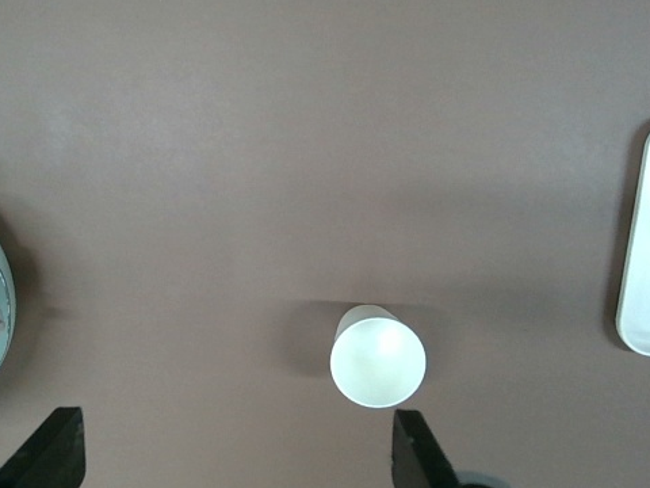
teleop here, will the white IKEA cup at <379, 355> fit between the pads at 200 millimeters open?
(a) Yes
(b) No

a

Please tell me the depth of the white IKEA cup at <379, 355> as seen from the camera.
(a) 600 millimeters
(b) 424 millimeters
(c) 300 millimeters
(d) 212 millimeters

b

